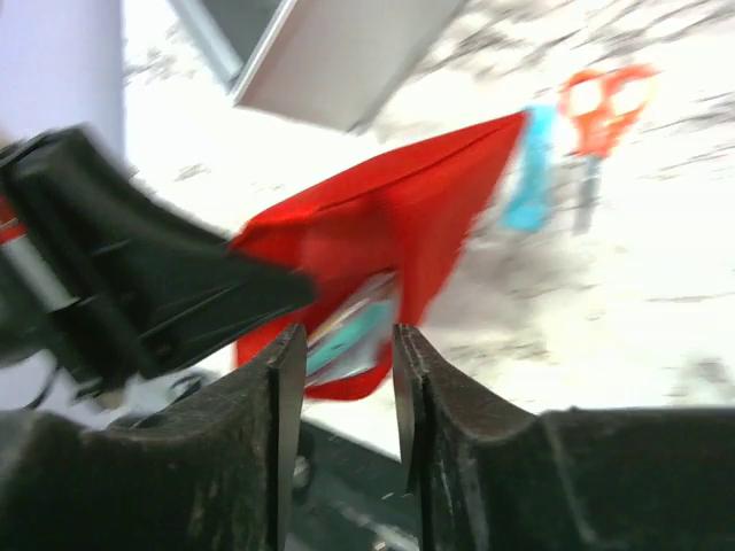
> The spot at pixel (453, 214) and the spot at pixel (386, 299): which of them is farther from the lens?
the spot at pixel (386, 299)
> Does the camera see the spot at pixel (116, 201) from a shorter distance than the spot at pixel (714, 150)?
yep
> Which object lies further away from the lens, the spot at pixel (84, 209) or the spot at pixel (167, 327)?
the spot at pixel (167, 327)
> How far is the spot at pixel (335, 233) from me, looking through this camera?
19.4 centimeters
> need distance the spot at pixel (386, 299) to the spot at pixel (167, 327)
10.1 centimeters
